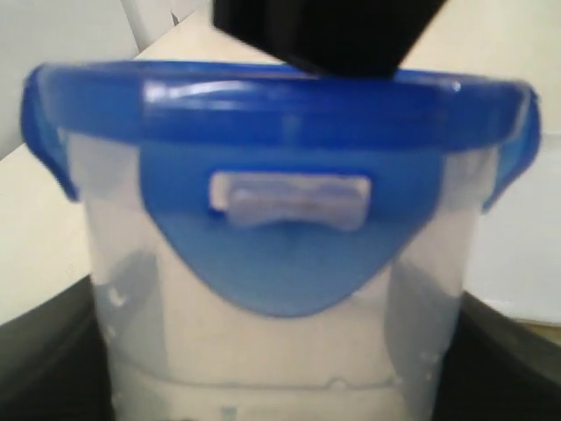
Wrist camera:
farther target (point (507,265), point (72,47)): Point (72,47)
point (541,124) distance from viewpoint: 15.2 inches
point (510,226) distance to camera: 11.3 inches
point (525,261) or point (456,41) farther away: Point (456,41)
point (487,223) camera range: 11.4 inches
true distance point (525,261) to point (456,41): 16.1 inches
